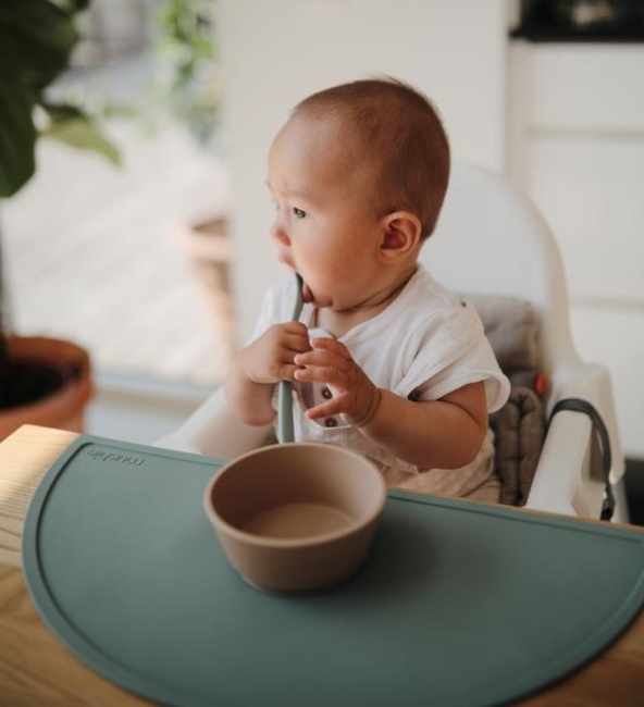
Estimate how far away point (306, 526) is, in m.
0.618
